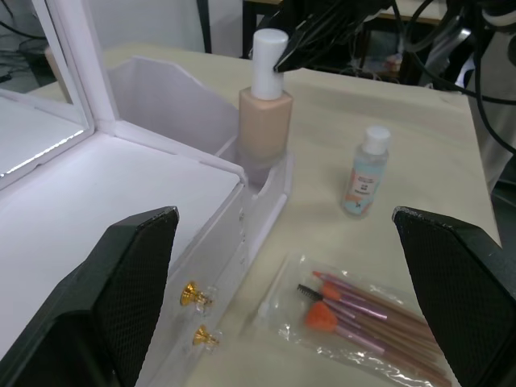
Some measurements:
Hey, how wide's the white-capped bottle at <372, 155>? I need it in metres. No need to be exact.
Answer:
0.03 metres
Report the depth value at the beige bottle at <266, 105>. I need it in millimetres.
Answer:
261 millimetres
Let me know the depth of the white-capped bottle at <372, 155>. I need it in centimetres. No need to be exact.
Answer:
30 centimetres
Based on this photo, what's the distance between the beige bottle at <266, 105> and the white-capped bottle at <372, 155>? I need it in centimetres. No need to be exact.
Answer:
12 centimetres
